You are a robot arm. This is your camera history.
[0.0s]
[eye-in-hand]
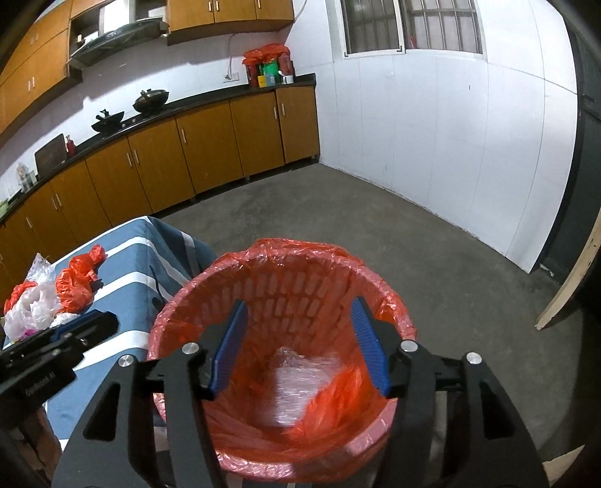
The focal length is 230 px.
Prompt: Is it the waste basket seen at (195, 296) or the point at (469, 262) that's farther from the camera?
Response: The point at (469, 262).

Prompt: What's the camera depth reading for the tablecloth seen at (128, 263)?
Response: 33 centimeters.

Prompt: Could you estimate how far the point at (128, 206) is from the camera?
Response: 136 centimeters.

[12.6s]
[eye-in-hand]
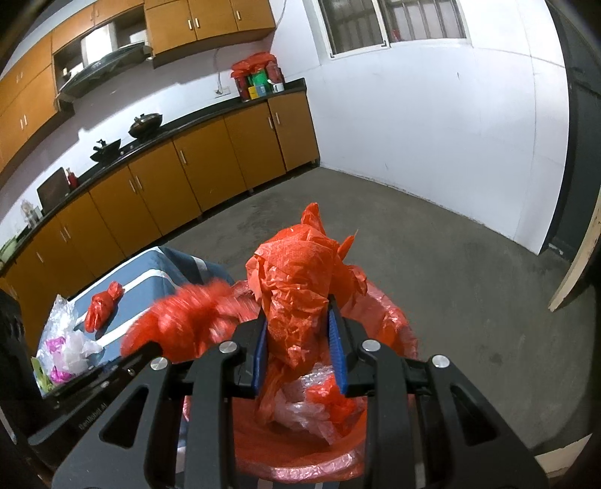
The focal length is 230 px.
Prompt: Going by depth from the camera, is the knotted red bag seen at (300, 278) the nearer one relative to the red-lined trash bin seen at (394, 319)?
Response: Yep.

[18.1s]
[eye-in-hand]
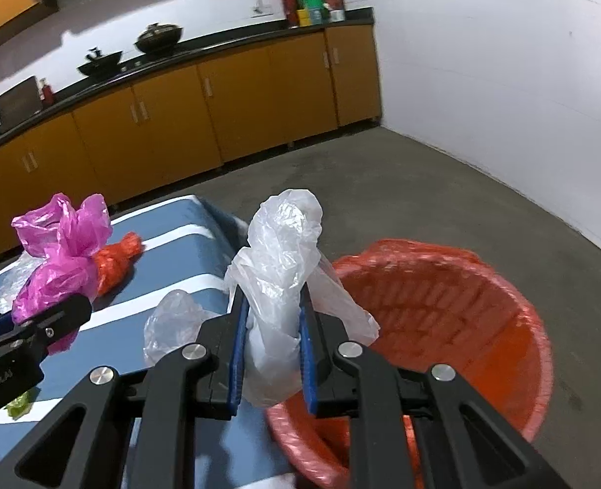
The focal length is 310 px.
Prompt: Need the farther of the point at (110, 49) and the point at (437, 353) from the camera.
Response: The point at (110, 49).

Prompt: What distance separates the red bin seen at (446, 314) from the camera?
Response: 36 centimeters.

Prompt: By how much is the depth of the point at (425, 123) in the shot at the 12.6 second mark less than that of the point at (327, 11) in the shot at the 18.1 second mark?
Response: 62 centimeters.

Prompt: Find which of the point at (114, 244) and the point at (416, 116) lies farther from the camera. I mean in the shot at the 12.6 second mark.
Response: The point at (114, 244).

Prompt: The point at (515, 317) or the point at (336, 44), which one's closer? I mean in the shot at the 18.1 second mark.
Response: The point at (515, 317).

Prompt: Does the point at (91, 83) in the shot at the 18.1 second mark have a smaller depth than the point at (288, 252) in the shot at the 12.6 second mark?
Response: Nope.

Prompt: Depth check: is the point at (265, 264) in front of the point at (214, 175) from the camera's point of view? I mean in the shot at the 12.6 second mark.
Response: Yep.

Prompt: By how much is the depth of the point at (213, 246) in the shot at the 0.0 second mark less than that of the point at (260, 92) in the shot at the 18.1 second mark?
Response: 38 centimeters.

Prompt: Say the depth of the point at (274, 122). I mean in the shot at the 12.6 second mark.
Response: 168 centimeters.

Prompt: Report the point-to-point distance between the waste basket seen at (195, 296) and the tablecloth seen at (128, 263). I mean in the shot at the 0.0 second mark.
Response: 19 centimeters.

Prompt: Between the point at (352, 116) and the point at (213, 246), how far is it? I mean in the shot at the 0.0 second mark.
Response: 131 centimeters.

